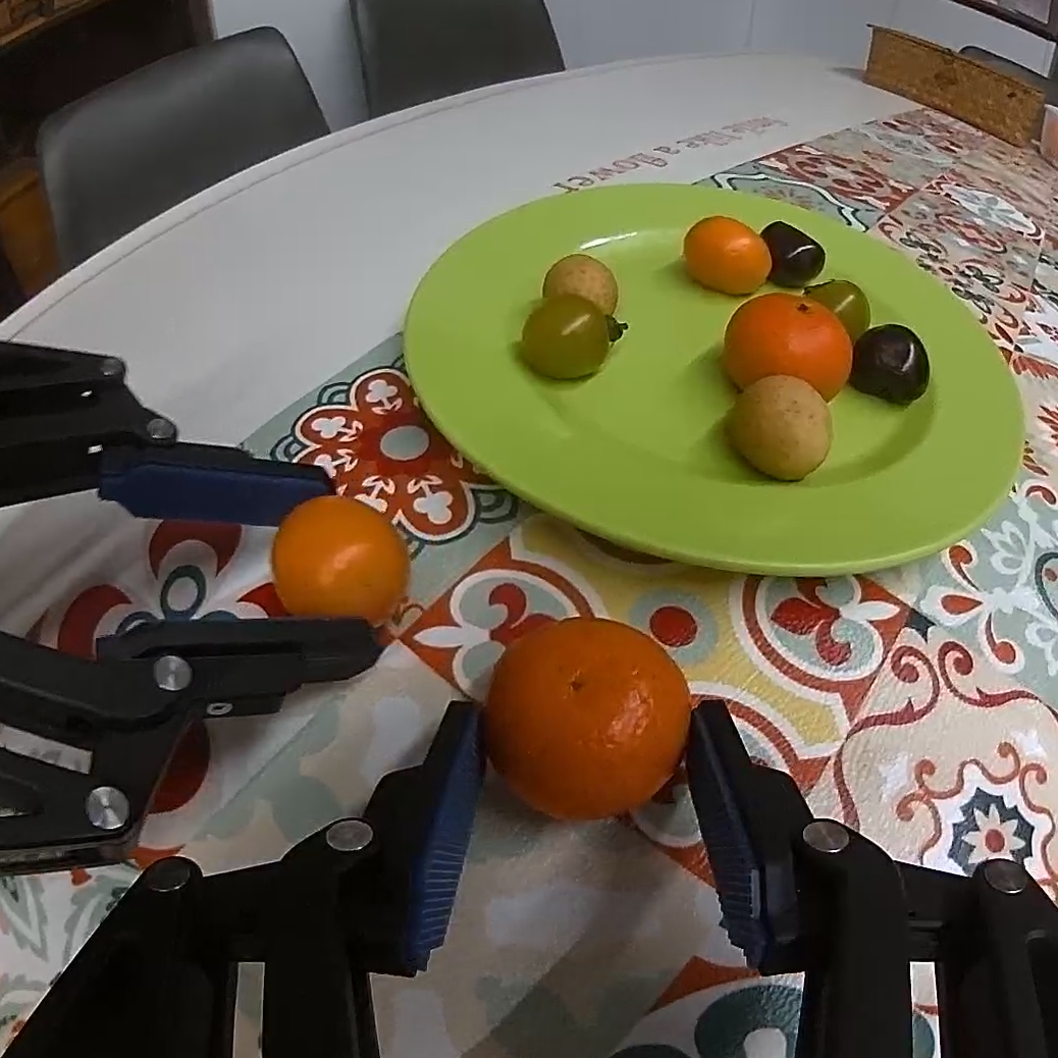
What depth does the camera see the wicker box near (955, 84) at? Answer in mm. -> 560 mm
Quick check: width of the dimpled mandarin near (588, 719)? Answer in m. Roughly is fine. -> 0.04 m
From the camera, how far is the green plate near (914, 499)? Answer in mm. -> 156 mm
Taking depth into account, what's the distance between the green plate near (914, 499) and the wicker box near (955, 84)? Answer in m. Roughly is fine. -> 0.84 m
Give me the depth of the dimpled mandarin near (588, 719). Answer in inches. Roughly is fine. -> 4 in
